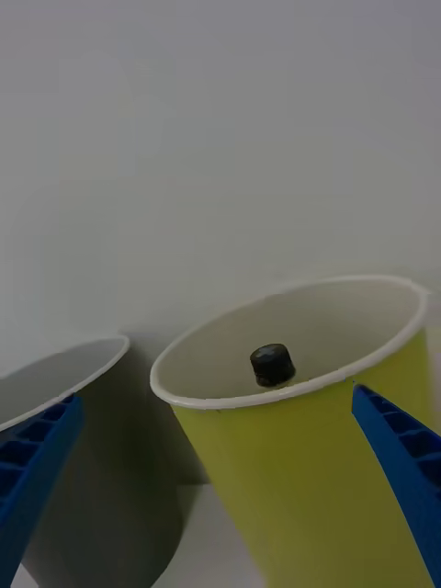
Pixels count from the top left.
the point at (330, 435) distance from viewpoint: 19.0 centimeters
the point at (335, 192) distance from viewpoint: 31.7 centimeters
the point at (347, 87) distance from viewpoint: 28.8 centimeters
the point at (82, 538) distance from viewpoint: 32.8 centimeters
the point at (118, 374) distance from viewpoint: 35.3 centimeters
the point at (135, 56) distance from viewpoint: 33.3 centimeters
